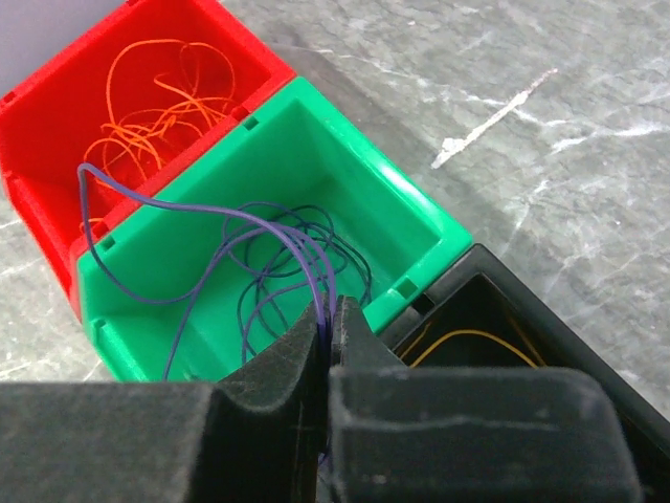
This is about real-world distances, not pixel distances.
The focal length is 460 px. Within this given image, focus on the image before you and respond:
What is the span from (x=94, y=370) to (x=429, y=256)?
227 millimetres

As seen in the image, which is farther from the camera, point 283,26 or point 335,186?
point 283,26

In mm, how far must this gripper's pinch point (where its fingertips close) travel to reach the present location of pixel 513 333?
98

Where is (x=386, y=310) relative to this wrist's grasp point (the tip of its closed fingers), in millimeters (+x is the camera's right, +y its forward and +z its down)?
(20, 35, 6)

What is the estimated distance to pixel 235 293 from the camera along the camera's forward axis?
0.924 ft

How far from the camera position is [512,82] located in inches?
11.41

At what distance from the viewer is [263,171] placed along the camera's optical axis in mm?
246

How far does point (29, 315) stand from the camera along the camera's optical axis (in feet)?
1.02

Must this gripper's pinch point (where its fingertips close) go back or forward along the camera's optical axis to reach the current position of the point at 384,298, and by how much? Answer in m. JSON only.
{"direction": "forward", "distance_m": 0.037}

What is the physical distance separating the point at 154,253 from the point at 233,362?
3.13 inches

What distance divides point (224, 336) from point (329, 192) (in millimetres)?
108

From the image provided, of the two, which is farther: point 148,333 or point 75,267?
point 148,333

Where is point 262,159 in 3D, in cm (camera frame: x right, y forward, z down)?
(-3.8, 23.9, -4.8)

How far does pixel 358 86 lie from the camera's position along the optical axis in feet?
1.02

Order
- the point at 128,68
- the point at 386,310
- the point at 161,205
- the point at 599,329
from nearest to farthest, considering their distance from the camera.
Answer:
the point at 386,310 < the point at 161,205 < the point at 599,329 < the point at 128,68

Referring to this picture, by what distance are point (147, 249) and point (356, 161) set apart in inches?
4.48

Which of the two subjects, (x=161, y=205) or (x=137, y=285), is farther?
(x=137, y=285)

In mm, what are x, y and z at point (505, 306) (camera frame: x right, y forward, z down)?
(70, 183, 22)

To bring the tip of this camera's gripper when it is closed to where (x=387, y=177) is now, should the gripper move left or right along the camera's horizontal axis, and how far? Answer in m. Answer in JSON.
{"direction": "right", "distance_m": 0.023}

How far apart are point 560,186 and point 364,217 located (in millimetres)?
118

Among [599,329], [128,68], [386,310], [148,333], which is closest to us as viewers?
[386,310]

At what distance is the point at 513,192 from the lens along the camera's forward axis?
0.27 m

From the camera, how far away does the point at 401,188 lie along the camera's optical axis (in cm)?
19.8

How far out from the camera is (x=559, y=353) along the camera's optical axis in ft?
0.56

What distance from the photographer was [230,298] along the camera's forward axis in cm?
28.2

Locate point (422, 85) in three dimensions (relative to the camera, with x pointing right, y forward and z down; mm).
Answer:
(59, 303, -112)

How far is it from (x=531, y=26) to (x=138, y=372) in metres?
0.32
